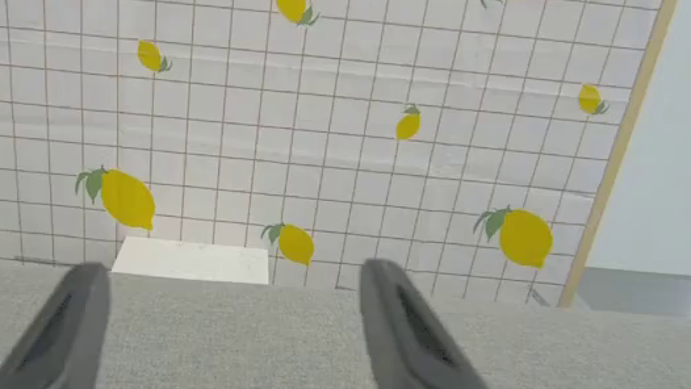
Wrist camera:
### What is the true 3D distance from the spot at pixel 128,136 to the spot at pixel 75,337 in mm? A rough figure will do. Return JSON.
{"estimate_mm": 831}

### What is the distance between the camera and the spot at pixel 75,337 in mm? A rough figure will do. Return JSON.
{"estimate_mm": 88}

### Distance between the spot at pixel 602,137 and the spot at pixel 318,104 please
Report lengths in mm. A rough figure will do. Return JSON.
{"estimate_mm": 388}

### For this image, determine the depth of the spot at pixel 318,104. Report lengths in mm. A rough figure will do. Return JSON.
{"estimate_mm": 895}

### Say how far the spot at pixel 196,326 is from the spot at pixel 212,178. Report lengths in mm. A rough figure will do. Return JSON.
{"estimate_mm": 552}

